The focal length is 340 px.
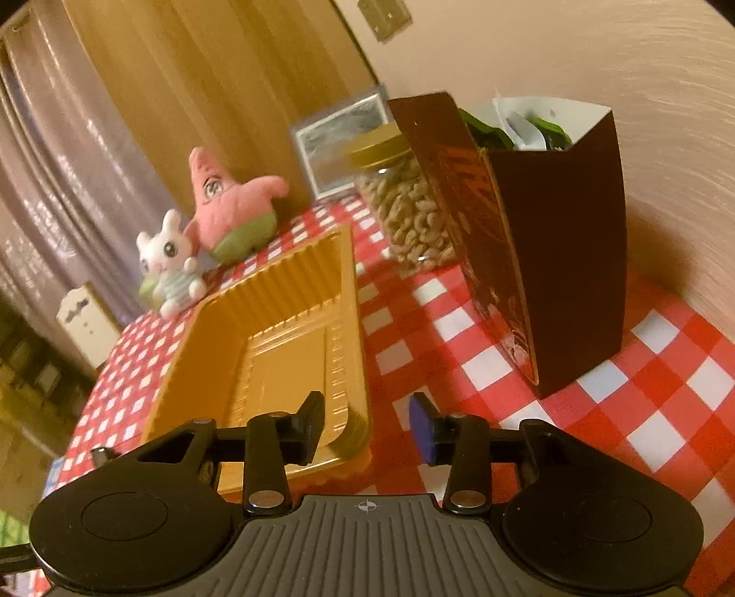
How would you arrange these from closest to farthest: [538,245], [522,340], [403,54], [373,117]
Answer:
[538,245]
[522,340]
[403,54]
[373,117]

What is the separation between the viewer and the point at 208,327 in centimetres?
29.4

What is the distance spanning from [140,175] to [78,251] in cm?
56.4

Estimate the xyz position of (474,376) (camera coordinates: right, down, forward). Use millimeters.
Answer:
(70, 39, 215)

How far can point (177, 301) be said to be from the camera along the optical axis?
57.9 centimetres

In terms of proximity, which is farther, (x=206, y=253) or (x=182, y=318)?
(x=206, y=253)

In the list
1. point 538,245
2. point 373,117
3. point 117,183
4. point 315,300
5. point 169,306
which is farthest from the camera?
point 117,183

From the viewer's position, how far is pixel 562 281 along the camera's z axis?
0.132 m

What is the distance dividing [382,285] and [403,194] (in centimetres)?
9.9

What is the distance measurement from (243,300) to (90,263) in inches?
66.84

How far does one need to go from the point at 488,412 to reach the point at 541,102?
0.589 ft

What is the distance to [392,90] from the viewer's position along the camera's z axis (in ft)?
1.828

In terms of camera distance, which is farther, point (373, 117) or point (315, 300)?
point (373, 117)

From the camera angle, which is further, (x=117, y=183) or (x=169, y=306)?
(x=117, y=183)

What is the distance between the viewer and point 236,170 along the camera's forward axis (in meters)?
0.630

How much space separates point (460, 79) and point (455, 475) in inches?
16.12

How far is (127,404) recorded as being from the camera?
0.438 meters

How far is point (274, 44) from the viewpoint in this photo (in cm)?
50.0

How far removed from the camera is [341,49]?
1.755 ft

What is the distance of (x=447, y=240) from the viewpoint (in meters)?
0.310

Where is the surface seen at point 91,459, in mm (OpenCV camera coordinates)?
(-429, 219, 368)

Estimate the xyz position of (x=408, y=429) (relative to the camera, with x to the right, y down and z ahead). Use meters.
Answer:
(0.026, 0.071, 0.210)

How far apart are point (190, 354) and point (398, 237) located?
0.704 ft
